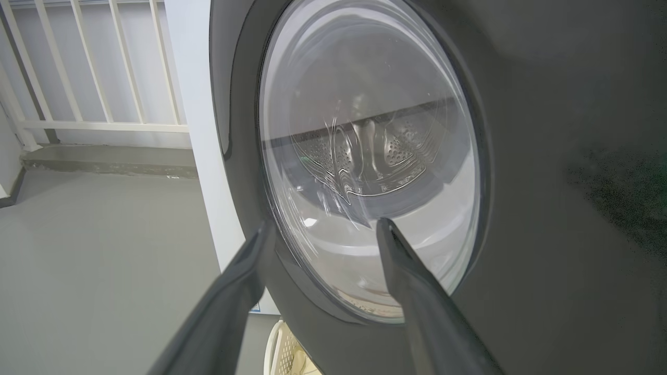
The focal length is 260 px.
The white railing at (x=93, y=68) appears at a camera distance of 1072 millimeters.
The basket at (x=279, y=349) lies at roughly 420 millimeters from the camera.
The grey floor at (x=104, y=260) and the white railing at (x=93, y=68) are 887 millimeters apart.
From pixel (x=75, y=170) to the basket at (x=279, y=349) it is 1492 millimeters.
